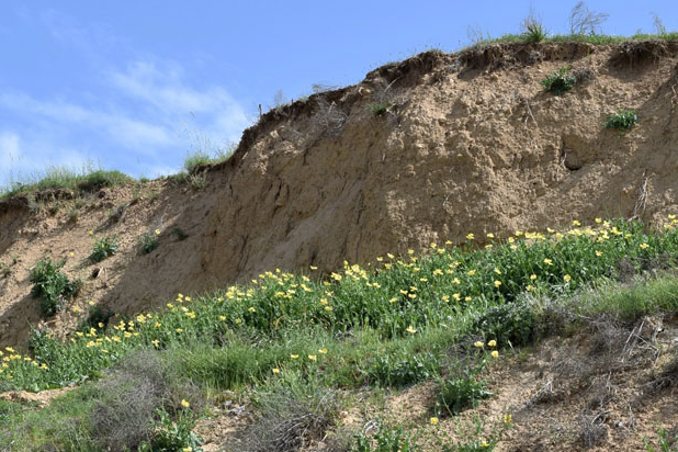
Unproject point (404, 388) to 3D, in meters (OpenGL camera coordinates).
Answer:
(0.48, -1.20, -8.69)

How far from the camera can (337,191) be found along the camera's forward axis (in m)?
16.6

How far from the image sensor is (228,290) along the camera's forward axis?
13419 mm

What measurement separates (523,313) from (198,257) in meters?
9.22

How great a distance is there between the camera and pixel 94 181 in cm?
2059

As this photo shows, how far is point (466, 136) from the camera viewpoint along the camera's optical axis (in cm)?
1559

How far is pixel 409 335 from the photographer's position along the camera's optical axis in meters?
10.1

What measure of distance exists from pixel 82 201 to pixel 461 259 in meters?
9.24

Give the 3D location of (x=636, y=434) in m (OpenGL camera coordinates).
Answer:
(1.81, -1.27, -7.10)

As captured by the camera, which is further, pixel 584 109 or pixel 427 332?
pixel 584 109

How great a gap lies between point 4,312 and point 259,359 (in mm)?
9551

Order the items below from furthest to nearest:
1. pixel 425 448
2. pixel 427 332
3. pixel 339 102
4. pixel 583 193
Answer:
1. pixel 339 102
2. pixel 583 193
3. pixel 427 332
4. pixel 425 448

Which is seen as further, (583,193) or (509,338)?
(583,193)

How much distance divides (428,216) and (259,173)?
11.9ft

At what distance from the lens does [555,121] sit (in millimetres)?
15384

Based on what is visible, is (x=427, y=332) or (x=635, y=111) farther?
(x=635, y=111)

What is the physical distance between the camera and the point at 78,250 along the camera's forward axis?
18.9m

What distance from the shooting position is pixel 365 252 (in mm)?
15080

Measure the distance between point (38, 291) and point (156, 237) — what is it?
1935mm

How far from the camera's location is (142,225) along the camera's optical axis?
1895cm

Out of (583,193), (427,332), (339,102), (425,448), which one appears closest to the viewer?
(425,448)

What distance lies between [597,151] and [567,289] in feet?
17.0

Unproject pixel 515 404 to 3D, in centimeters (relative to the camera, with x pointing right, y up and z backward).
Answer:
(120, -122, -800)
